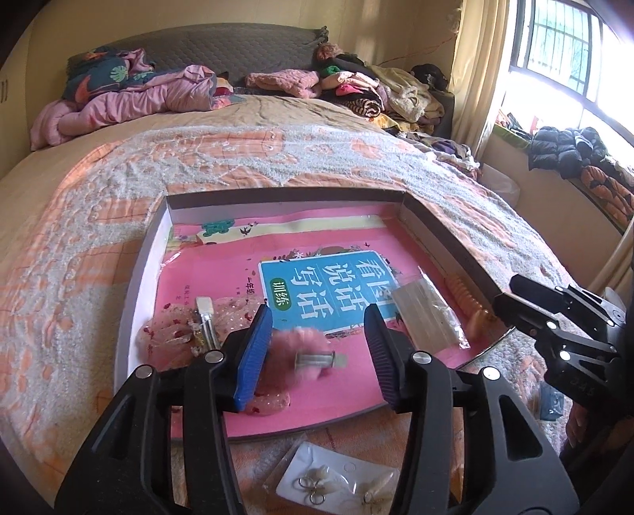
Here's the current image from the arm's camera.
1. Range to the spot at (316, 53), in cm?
about 143.7 centimetres
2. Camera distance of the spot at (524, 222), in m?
about 0.418 metres
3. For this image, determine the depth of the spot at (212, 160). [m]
about 0.388 metres
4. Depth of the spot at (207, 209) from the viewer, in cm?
about 24.3 centimetres
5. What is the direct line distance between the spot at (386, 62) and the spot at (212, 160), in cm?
about 227.2 centimetres
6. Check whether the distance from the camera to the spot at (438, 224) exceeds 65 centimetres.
no
